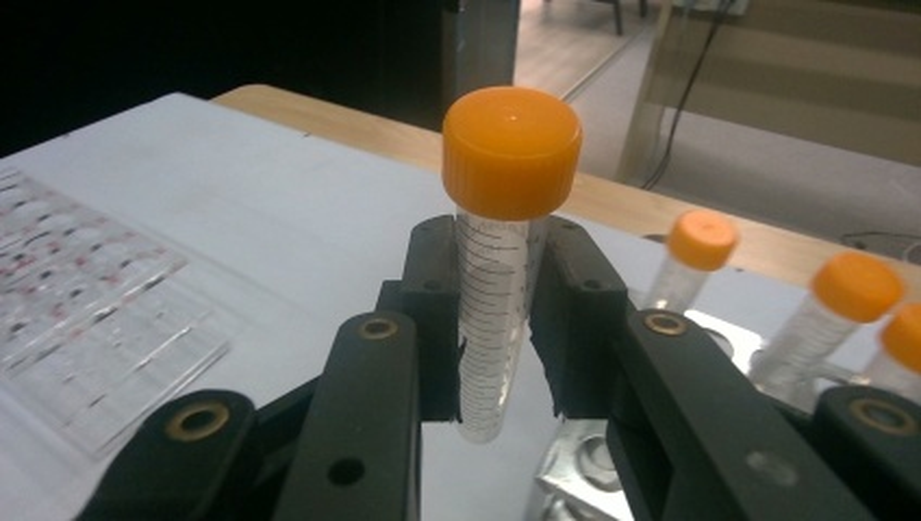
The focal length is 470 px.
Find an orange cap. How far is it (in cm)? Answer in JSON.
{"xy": [513, 131], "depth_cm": 6.0}
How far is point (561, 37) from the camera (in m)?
2.916
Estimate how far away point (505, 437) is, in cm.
23.5
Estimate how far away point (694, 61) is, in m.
1.244
